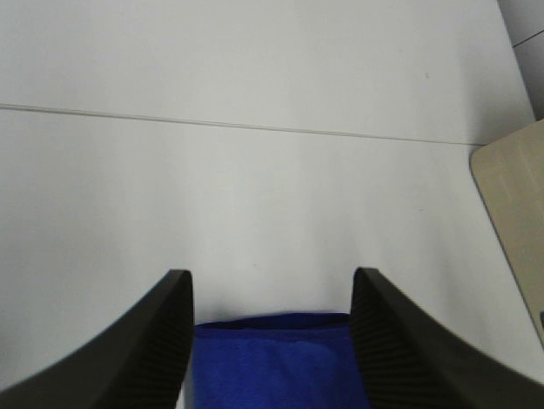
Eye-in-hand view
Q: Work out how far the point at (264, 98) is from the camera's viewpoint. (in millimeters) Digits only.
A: 410
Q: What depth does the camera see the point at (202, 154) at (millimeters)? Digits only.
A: 360
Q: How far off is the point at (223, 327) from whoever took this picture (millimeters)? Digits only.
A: 326
